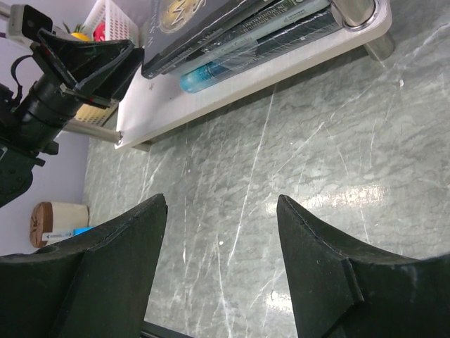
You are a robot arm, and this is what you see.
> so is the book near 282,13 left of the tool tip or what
No.
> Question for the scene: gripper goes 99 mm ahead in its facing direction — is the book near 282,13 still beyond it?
Yes.
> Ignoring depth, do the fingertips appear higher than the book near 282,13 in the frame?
No.
